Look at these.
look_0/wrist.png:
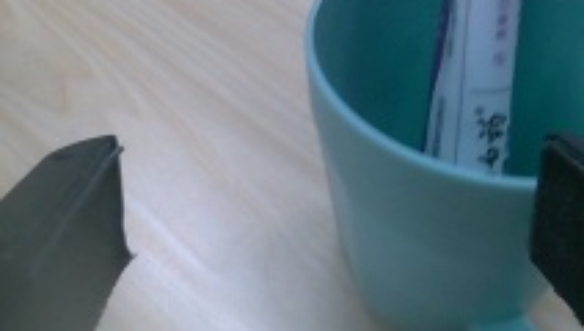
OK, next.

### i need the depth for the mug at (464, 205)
The depth is 12.5 cm.

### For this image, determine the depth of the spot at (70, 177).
Approximately 8.3 cm.

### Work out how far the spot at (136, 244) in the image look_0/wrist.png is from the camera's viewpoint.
Its depth is about 22.9 cm.

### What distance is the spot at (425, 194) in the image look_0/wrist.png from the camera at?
Around 12.7 cm.

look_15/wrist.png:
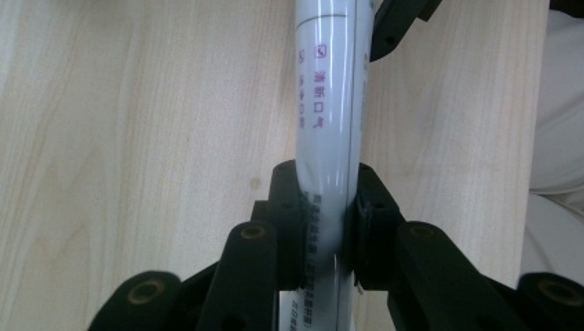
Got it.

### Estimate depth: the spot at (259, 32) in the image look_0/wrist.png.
Roughly 30.1 cm.

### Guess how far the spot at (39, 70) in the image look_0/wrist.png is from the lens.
Maybe 29.5 cm.

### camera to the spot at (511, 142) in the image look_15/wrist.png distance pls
16.6 cm from the camera.

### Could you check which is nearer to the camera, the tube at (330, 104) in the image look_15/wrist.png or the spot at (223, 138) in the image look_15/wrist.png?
Pretty sure it's the tube at (330, 104) in the image look_15/wrist.png.

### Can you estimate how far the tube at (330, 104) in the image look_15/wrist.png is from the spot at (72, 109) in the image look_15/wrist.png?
Roughly 15.8 cm.

